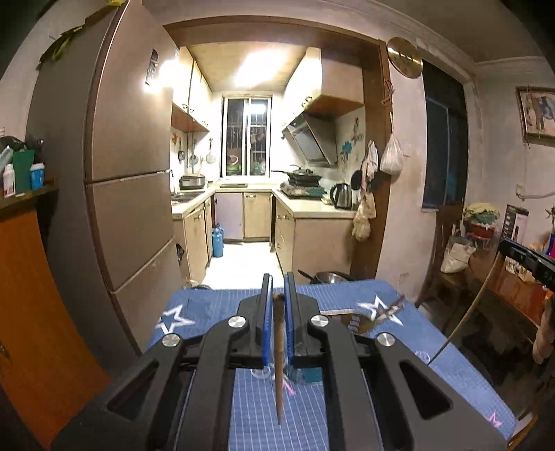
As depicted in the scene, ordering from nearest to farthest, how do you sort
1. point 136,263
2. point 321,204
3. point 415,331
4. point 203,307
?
1. point 415,331
2. point 203,307
3. point 136,263
4. point 321,204

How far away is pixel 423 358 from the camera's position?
35.5cm

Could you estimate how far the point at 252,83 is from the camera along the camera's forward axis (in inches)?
97.41

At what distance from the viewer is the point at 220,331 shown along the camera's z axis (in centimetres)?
6.9

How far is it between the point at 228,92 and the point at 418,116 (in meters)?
2.766

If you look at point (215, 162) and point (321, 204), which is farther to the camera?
point (215, 162)

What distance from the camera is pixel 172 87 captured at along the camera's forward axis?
79.1cm

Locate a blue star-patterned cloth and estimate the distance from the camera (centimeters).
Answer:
(180, 319), 51.1 centimeters

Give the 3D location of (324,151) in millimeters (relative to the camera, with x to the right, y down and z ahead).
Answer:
(451, -774, 1982)

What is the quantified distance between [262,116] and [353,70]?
209.6 centimetres

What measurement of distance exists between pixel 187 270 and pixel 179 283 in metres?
0.472

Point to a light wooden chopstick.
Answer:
[278, 361]

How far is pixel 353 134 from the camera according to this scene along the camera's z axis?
5.349ft

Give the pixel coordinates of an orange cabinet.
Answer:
[24, 295]

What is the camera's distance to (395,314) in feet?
1.755

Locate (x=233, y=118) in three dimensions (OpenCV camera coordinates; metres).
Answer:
(-0.710, -1.749, 2.985)

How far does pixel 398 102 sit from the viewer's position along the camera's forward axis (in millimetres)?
1081

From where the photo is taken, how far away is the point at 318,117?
1913 millimetres

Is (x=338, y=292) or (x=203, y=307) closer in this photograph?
(x=203, y=307)

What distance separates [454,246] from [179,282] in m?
2.002

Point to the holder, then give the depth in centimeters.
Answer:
(309, 376), 33.5 centimeters
